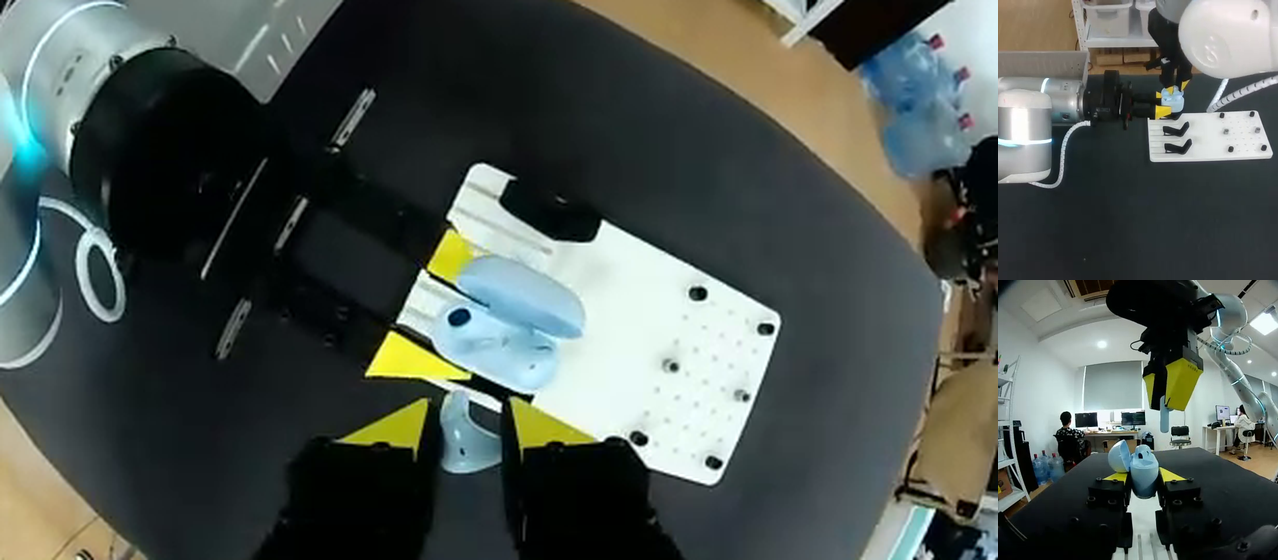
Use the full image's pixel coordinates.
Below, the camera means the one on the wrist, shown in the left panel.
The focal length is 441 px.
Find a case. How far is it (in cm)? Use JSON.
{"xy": [511, 308], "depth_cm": 15.0}
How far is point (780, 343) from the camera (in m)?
0.323
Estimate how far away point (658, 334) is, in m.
0.310
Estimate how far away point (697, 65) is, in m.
1.218
